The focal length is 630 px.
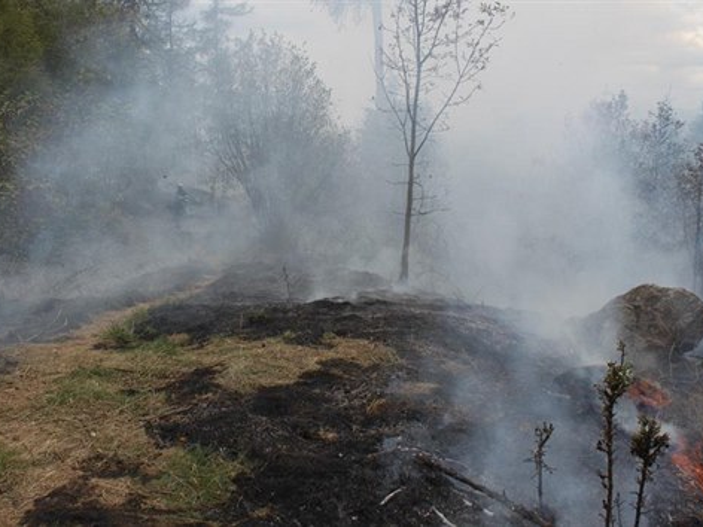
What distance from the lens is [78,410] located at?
5542 millimetres

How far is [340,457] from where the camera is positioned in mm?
4582

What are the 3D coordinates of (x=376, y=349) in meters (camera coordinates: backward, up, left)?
(-6.90, -0.94, -0.27)

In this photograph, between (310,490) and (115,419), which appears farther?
(115,419)

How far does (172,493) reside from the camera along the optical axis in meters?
4.21

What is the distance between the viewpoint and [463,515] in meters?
3.95

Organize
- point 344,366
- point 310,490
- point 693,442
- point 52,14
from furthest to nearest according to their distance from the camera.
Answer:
point 52,14, point 344,366, point 693,442, point 310,490

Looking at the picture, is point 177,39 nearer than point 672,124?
No

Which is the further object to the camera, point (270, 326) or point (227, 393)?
point (270, 326)

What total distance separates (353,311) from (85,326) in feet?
11.8

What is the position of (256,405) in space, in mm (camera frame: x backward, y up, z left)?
(-5436, -1234, 823)

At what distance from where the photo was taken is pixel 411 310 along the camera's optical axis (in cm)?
862

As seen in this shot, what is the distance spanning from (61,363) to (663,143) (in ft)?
44.5

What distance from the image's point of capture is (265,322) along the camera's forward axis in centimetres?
783

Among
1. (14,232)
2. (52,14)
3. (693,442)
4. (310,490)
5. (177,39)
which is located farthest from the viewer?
(177,39)

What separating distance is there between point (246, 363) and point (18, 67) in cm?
847

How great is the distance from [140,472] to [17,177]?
27.6 ft

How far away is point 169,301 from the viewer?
10040 millimetres

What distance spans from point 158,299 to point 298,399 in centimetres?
561

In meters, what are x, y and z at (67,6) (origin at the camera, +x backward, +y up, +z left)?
(-13.46, 5.58, 6.16)

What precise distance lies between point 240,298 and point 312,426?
5.31 m

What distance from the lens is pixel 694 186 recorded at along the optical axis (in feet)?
35.6

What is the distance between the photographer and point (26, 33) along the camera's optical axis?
37.5 feet
